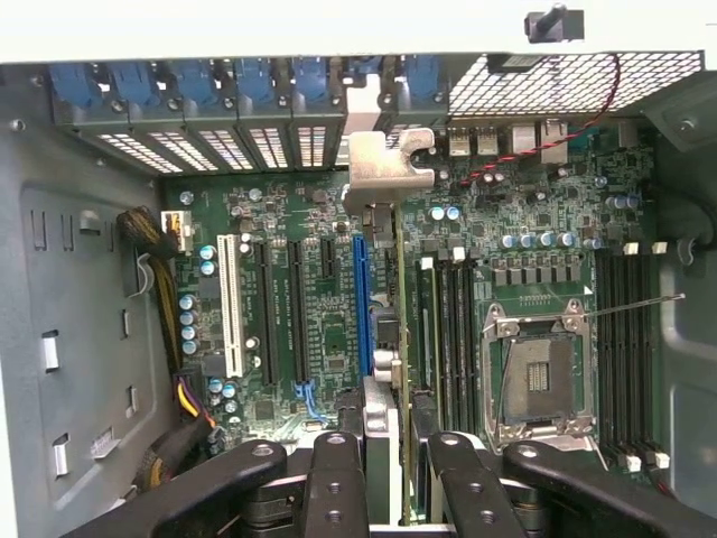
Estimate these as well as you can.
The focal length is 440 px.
Give me the depth of the gpu near (389, 426). [millimeters]

125 mm

Checking: how far is the blue latches near (199, 85) from my camera right now? [millimeters]

153 mm

Distance of the open processor socket near (536, 376) from the lens? [millimeters]

296 mm

Find the distance between point (234, 461) and the camera. [millimeters]

95 mm

Tell me if point (251, 248) is nearer to the camera than 200 mm.

no

Point (121, 365) — depth? [millimeters]

210 mm

Which is nearer to us in this shot, point (530, 211) or point (469, 501)?

point (469, 501)

How far away does point (263, 30) sit from the point where this was shot? [millimeters]

126 mm

